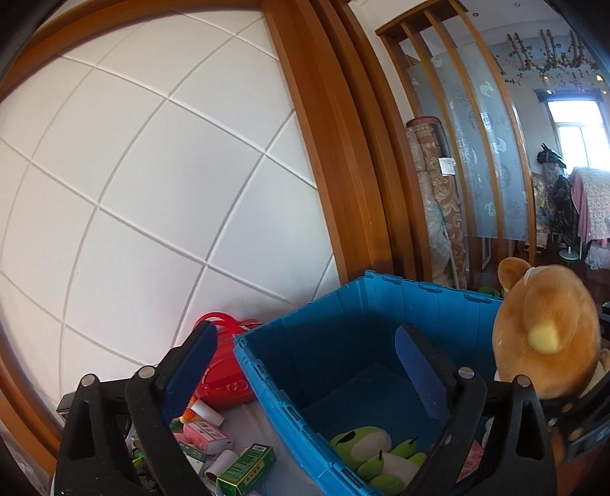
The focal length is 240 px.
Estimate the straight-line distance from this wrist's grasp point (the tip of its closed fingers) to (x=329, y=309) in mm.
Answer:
469

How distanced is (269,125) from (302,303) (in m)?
0.657

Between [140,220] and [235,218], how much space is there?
1.008 ft

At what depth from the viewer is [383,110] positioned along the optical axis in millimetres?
758

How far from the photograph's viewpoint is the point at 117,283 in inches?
21.77

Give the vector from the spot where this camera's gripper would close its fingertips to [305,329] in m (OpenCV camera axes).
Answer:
(0.001, 0.136, 0.427)

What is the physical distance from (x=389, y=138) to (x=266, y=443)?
42.82 inches

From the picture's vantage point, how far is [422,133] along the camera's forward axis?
90.8 cm

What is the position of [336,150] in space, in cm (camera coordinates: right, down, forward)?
(10.5, -36.4, 72.2)

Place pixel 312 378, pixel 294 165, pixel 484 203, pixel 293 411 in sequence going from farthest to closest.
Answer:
pixel 484 203, pixel 294 165, pixel 312 378, pixel 293 411

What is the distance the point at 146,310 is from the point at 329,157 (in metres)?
0.763

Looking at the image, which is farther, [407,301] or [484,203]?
[484,203]

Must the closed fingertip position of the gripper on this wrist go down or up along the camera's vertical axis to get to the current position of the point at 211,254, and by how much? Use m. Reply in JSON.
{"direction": "up", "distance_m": 0.050}

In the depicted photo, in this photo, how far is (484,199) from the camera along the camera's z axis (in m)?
0.977

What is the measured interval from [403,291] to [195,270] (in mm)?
594

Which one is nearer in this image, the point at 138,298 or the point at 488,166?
the point at 138,298

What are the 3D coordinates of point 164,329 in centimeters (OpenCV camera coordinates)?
(-45.0, 22.4, 63.6)

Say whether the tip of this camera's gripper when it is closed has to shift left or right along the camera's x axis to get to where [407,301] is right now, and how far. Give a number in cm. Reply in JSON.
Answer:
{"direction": "right", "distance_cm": 24.2}

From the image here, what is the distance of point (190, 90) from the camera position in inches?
22.66

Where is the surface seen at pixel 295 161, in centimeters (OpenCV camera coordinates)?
(-3.5, -34.8, 78.5)

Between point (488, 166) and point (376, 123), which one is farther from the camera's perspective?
point (488, 166)

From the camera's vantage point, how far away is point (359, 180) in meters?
0.732

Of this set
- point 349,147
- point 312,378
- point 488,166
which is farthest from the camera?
point 488,166

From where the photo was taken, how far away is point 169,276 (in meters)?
0.636

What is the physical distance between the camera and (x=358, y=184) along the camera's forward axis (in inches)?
29.11

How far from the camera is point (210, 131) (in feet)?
2.093

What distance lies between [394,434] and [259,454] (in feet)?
0.992
